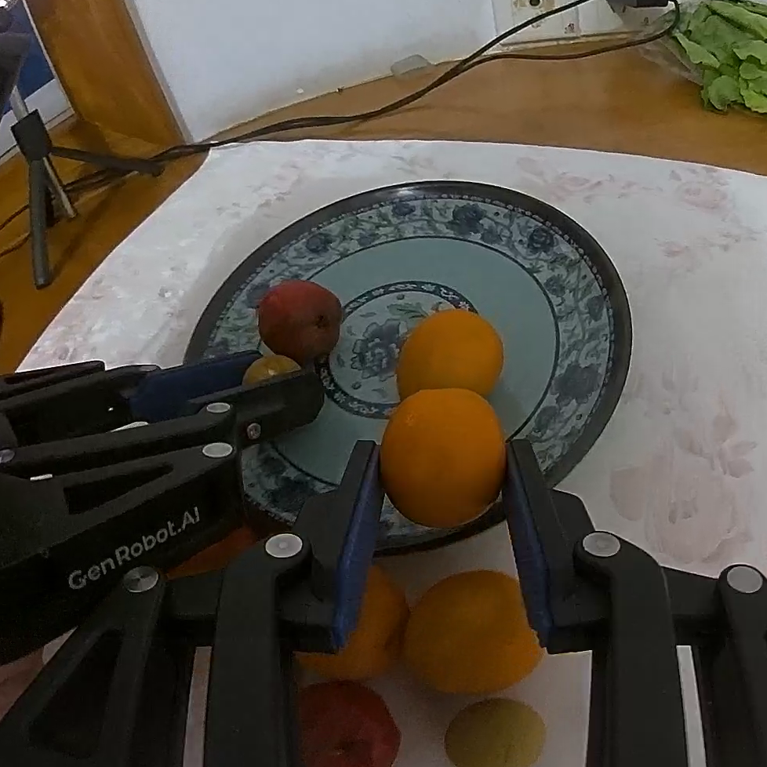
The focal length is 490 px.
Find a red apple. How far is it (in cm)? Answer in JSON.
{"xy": [298, 314], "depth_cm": 17.0}
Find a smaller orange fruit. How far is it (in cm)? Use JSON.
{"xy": [372, 647], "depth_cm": 10.0}
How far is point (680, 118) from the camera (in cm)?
29.7
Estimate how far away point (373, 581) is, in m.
0.11
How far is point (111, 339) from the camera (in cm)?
22.8
